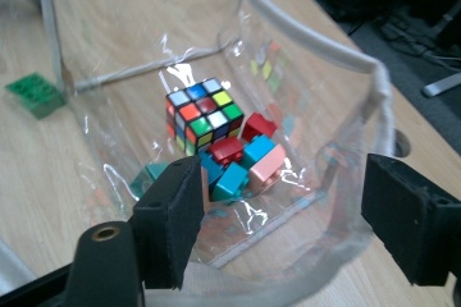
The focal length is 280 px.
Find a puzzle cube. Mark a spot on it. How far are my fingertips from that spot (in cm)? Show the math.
Where the fingertips would meet: pixel (281, 170), depth ≈ 11.2 cm
Puzzle cube: pixel (204, 114), depth ≈ 26.4 cm
Forward = object depth − fingertip depth = 26.4 − 11.2 = 15.2 cm
Right of the fingertips ≈ -6.1 cm
Down from the fingertips ≈ -4.4 cm
Distance = √(forward² + right² + down²) = √(15.2² + (-6.1)² + (-4.4)²) = 17.0 cm
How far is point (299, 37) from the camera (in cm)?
14.3
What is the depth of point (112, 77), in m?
0.321
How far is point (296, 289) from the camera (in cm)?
10.4
